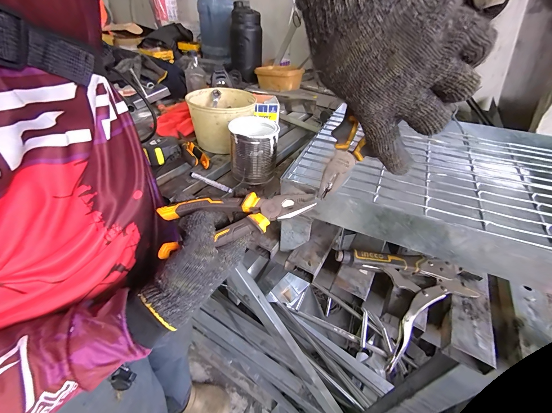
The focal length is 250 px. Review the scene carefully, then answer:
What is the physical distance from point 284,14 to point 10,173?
166.1 cm

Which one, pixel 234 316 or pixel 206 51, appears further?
pixel 206 51

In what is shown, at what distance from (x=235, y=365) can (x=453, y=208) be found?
1051mm

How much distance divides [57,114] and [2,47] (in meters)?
0.050

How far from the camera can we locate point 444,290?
340mm

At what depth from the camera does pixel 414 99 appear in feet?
0.626

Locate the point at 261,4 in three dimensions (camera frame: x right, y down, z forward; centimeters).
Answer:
(-8.3, -118.7, 145.0)

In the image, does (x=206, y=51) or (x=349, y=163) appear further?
(x=206, y=51)

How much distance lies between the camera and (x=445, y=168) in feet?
1.093

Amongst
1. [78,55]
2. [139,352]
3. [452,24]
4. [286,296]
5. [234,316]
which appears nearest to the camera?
[452,24]

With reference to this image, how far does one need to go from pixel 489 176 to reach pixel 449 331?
8.03 inches

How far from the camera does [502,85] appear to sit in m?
0.979

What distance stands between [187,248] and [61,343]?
0.446ft

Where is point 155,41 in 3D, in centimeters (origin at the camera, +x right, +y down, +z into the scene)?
(-59.2, -81.1, 121.3)

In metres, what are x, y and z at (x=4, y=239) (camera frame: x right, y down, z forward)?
(-0.205, 0.025, 0.187)

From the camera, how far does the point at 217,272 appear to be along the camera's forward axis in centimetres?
26.9

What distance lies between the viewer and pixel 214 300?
40.19 inches

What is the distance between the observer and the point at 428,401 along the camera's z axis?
0.446 m

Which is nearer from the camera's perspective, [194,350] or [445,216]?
[445,216]

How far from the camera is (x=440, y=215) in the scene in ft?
0.876

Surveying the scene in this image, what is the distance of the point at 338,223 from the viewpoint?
31.9 cm

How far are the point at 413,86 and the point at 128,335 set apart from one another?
0.332 m

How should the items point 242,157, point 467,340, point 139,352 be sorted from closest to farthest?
point 139,352
point 467,340
point 242,157
